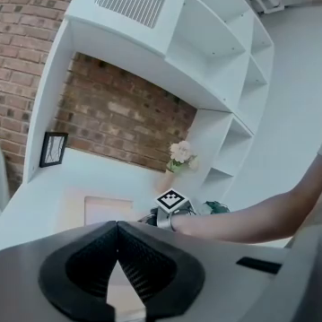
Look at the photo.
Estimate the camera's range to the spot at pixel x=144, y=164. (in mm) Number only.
842
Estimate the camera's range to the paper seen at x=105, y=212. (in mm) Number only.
394
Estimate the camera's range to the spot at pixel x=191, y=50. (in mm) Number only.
638
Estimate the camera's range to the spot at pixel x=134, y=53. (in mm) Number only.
358
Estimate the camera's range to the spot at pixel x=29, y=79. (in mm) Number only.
359
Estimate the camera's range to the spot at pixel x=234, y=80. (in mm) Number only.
598
